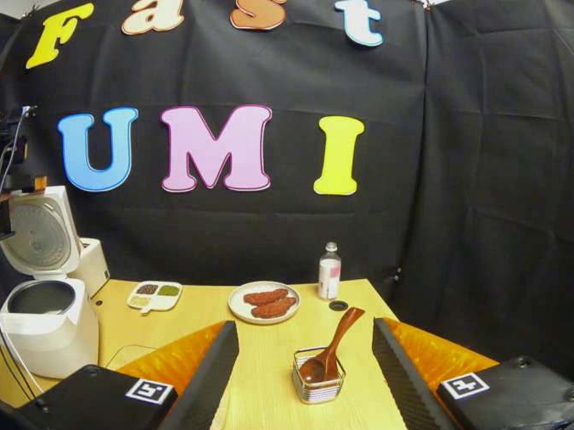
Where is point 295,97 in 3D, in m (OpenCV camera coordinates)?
(0.022, -0.436, 0.811)

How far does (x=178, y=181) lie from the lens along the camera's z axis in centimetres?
82.2

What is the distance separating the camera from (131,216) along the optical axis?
825mm

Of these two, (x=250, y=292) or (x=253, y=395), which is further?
(x=250, y=292)

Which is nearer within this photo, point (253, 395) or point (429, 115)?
point (253, 395)

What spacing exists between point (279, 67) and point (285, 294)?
0.812 m

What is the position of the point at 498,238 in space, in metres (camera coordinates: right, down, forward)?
(0.686, 0.099, 0.685)

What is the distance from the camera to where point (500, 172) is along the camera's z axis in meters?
0.671

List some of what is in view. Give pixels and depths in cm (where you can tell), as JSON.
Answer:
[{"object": "rice cooker", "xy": [42, 315]}, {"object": "chopstick holder", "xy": [317, 388], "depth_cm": 37.1}, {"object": "plate", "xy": [264, 302], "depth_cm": 71.9}, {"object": "wooden spoon", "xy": [332, 344], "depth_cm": 41.1}, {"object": "worktop", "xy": [267, 417]}]

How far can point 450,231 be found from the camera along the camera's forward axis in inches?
34.07

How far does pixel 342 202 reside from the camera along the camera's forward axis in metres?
0.936

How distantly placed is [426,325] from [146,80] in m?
1.473

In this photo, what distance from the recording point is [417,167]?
0.973 metres

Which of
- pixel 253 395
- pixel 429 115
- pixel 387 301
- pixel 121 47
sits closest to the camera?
pixel 253 395

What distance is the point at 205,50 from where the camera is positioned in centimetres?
71.0

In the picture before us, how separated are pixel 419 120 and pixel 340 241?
2.056ft

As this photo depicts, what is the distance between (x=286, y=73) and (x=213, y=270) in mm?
805

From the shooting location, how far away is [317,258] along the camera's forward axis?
3.189 ft
